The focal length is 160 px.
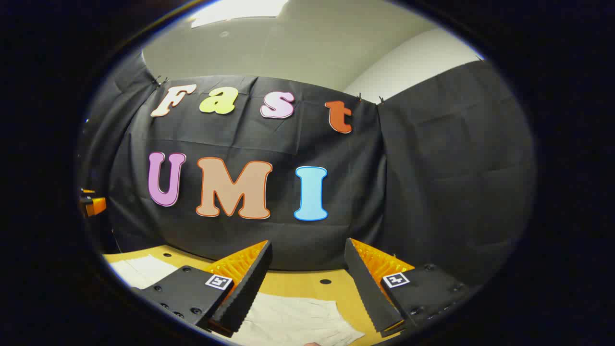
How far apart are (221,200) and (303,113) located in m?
0.647

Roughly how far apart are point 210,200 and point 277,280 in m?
0.511

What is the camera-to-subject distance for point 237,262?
0.097m

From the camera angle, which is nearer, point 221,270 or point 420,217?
point 221,270

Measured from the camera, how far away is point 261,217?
0.633 m

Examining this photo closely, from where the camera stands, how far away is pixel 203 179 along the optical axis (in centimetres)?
57.2

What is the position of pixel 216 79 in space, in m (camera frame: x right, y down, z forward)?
(-0.574, -0.693, 0.647)

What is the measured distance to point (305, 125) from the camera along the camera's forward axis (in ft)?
2.485

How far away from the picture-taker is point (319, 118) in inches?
31.31

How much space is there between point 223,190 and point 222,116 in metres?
0.418

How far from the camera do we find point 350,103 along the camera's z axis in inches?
35.47

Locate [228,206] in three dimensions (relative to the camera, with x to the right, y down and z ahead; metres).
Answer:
(-0.344, 0.148, 0.593)

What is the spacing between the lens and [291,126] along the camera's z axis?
735 mm

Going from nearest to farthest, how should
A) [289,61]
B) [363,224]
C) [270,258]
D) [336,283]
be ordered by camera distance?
1. [270,258]
2. [336,283]
3. [363,224]
4. [289,61]

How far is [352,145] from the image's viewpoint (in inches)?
33.04

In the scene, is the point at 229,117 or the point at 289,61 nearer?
the point at 229,117

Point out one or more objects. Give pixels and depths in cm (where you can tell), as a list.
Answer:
- trousers [298,320]
- table [307,283]: 53.5 cm

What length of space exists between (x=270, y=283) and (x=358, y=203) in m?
0.633
